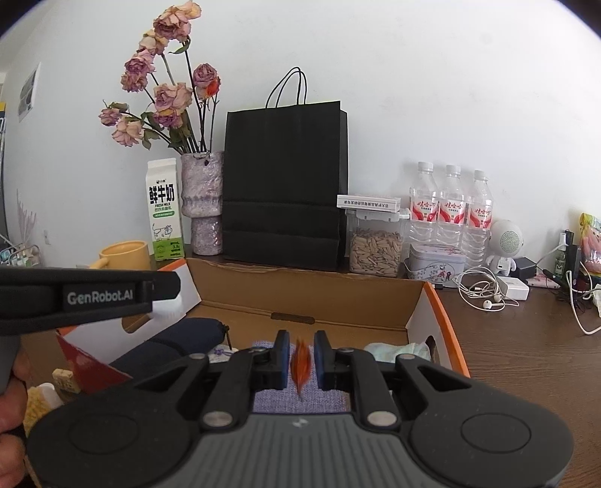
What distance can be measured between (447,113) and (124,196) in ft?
3.22

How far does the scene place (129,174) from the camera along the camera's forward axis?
2.493 ft

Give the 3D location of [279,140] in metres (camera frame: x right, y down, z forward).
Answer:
(-0.043, -0.255, 0.503)

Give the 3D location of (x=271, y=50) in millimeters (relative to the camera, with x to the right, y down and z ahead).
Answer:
(-75, -542, 524)

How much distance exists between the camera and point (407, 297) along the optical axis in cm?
31.6

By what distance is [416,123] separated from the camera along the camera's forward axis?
1.652 feet

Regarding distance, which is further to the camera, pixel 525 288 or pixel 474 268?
pixel 474 268

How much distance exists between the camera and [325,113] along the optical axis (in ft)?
1.49

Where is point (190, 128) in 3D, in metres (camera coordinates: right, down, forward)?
(-0.244, -0.314, 0.522)

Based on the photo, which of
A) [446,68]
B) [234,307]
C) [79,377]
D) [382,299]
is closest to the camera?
[79,377]

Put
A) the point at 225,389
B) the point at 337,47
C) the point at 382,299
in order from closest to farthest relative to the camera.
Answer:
the point at 225,389 → the point at 382,299 → the point at 337,47

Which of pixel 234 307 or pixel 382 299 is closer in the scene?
pixel 382 299

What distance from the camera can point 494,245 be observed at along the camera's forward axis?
0.49 meters

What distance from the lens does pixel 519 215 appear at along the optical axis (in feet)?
1.60

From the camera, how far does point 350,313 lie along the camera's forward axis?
34.3 centimetres

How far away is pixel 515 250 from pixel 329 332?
17.79 inches

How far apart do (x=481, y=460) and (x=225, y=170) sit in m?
0.61

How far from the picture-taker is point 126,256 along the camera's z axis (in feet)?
1.30

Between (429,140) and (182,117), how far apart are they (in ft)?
1.72

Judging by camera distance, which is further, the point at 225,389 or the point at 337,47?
the point at 337,47

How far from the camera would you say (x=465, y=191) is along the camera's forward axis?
0.49m

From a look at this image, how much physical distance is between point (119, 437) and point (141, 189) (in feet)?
2.99

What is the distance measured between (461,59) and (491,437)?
2.318 ft
